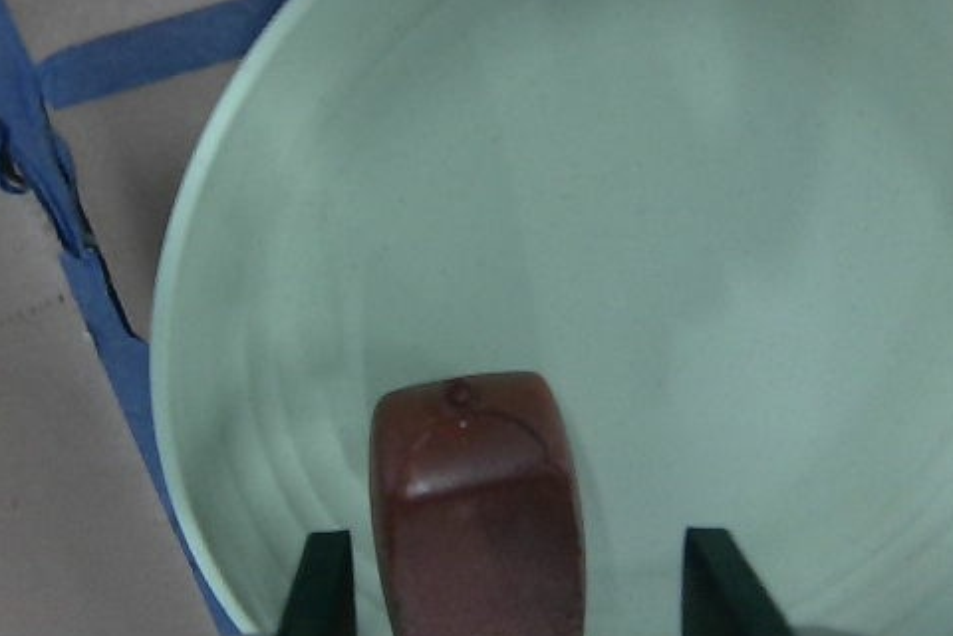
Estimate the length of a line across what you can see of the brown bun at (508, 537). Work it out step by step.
Physical size ~ 3.4 cm
Edge pixels: (377, 562), (582, 523)
Size in pixels = sqrt((582 - 377)**2 + (562 - 523)**2) = 209 px
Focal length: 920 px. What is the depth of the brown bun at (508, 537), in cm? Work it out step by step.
Depth = focal length * physical size / size in pixels = 920 * 3.4 / 209 = 15.0 cm
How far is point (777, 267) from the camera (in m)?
0.187
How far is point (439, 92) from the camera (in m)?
0.164
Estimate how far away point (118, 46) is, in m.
0.161
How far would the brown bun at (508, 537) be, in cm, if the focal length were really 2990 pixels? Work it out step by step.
Depth = focal length * physical size / size in pixels = 2990 * 3.4 / 209 = 48.6 cm
